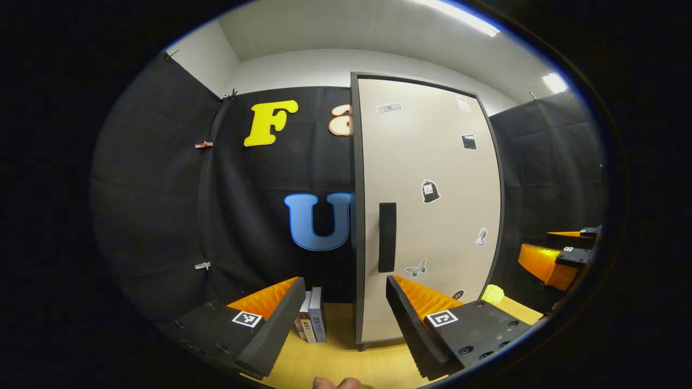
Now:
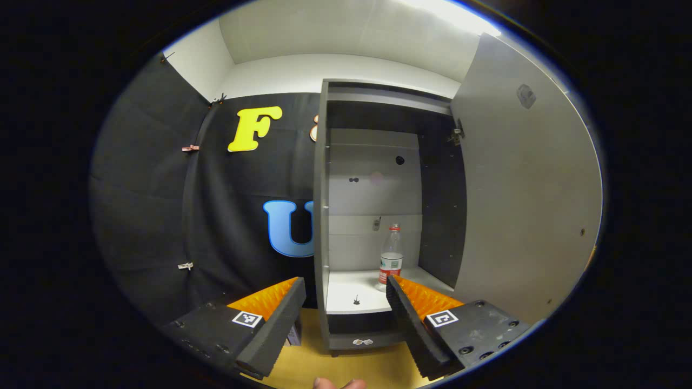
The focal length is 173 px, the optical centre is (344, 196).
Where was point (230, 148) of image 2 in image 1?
[246, 143]
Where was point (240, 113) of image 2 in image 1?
[254, 108]
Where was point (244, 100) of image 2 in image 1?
[257, 95]
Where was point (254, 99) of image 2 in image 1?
[267, 94]
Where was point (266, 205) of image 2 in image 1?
[287, 199]
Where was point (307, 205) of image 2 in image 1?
[329, 197]
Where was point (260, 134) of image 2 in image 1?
[277, 127]
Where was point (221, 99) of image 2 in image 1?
[233, 95]
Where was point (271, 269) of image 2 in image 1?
[294, 265]
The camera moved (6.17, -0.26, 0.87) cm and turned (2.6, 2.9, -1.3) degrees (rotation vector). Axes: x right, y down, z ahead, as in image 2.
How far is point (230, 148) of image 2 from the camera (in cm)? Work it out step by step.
Same point in image 1: (246, 143)
Lens distortion: too large to triangulate
Estimated depth ≈ 74.8 cm
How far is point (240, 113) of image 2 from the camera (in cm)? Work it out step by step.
Same point in image 1: (254, 108)
Lens distortion: too large to triangulate
Estimated depth ≈ 77.2 cm
